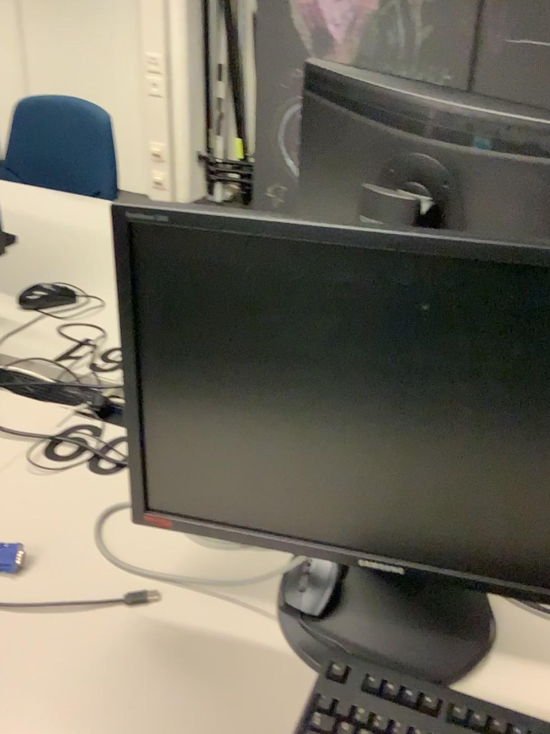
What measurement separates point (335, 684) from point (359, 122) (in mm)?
874

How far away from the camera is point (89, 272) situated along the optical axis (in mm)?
1792

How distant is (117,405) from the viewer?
1.39 metres

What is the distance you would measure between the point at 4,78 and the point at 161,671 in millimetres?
4293

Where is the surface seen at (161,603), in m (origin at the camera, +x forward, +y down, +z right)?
(1.00, 0.27, -0.13)

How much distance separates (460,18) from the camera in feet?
11.6

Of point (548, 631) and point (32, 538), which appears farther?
point (32, 538)

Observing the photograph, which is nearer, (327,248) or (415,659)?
(327,248)

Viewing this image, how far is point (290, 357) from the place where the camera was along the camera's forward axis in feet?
2.68

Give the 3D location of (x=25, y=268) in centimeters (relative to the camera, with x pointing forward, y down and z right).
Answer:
(182, -21, -53)

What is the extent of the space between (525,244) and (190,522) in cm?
55

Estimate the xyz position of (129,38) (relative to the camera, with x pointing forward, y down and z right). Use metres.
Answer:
(4.17, -1.61, -0.71)

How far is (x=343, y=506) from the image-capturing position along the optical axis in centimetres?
87

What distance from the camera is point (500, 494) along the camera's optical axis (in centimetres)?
81

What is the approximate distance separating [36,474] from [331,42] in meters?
3.13

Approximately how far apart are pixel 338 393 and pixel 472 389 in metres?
0.13

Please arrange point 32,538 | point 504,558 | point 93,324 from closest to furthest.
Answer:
point 504,558, point 32,538, point 93,324

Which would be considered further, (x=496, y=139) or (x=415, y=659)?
(x=496, y=139)

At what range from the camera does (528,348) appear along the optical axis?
29.3 inches

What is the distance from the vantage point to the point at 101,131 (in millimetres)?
2290

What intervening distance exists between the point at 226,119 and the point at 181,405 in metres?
3.69

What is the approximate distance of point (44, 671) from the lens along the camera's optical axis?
2.98 ft

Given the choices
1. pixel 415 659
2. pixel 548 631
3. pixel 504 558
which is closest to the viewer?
pixel 504 558
